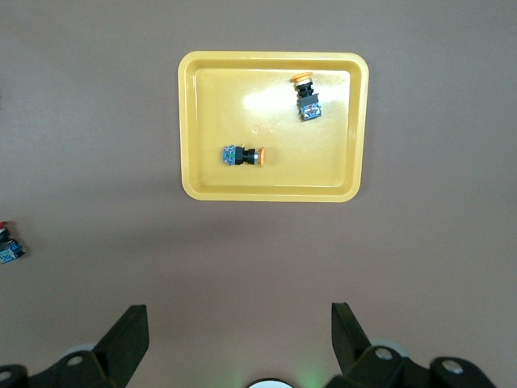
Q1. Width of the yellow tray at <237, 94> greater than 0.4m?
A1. No

